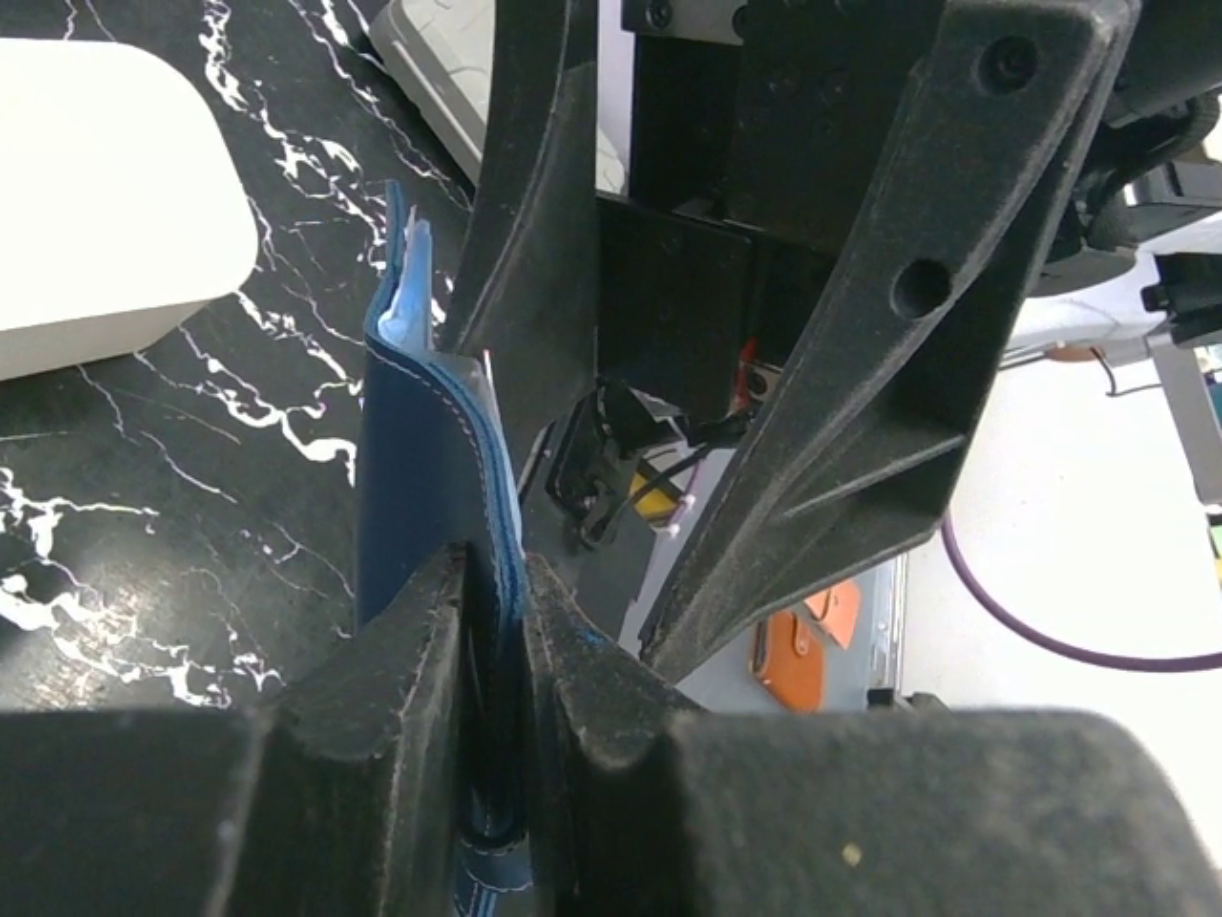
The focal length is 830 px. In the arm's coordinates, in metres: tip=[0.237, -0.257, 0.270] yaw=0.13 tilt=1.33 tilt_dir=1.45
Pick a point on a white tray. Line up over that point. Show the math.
White tray: at (23, 163)
Going straight down, the gripper lands at: (21, 667)
Error right in the image ≈ -0.041 m
Error up in the image ≈ 0.205 m
Image right, in the arm's axes = (cos(yaw), sin(yaw)) = (cos(0.13), sin(0.13)) = (0.992, 0.130)
Image up, in the arm's axes = (-sin(yaw), cos(yaw)) = (-0.130, 0.992)
Move = error right * image right + error up * image up = -0.041 * (0.992, 0.130) + 0.205 * (-0.130, 0.992) = (-0.067, 0.198) m
New position = tip + move = (0.237, -0.257) + (-0.067, 0.198) = (0.170, -0.059) m
Distance to move = sqrt((-0.067)^2 + 0.198^2) = 0.209 m
Lined up before the move (within 0.02 m)? 0.209 >= 0.02, so no
